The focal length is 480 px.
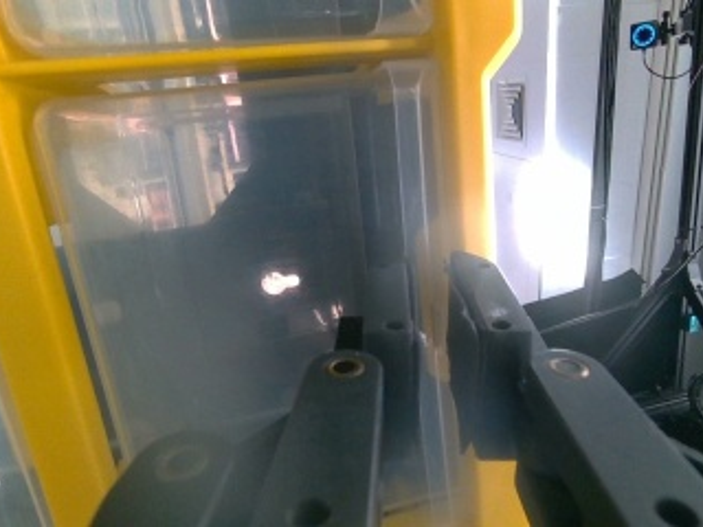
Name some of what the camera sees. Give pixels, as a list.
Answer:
- drawer (251,240)

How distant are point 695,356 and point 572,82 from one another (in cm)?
148.3

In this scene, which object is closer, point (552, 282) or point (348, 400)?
point (348, 400)

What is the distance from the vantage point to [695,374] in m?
1.222

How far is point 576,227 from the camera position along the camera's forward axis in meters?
1.834

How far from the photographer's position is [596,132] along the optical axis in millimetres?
1615

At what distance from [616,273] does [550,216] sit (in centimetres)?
42.3

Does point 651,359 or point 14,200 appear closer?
point 14,200

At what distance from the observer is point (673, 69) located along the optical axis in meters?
1.296

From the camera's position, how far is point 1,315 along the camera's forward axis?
7.9 centimetres

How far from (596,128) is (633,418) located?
5.991ft

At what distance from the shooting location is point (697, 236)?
1.223 m

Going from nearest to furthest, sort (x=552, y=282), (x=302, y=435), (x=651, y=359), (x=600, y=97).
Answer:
1. (x=302, y=435)
2. (x=651, y=359)
3. (x=600, y=97)
4. (x=552, y=282)

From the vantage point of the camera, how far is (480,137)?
0.084 metres

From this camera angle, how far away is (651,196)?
1.804m

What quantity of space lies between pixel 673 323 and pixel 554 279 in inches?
28.49

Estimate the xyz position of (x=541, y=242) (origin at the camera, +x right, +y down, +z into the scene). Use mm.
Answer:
(899, -98, 2190)

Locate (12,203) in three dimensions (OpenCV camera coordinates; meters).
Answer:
(-0.052, -0.009, 0.077)
